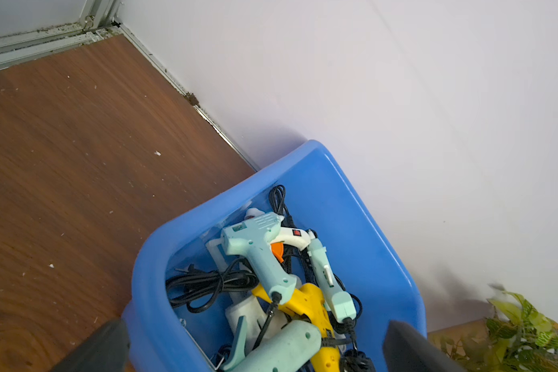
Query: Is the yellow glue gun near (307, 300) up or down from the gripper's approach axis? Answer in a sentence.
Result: Shift down.
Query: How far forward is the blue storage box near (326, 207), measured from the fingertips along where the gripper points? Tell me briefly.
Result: 0.334 m forward.
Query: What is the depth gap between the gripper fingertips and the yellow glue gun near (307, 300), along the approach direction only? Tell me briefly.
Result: Approximately 0.167 m.
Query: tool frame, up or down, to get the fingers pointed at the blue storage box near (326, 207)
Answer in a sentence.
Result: Move down.
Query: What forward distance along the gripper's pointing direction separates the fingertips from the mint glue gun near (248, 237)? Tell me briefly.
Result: 0.203 m from the fingertips.
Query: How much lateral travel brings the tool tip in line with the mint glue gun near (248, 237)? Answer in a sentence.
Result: I'd say 0.002 m left.
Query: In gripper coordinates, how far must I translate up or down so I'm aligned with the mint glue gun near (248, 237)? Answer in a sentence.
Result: Shift 0.131 m down.
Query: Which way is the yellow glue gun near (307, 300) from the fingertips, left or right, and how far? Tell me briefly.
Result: Looks like 0.070 m right.
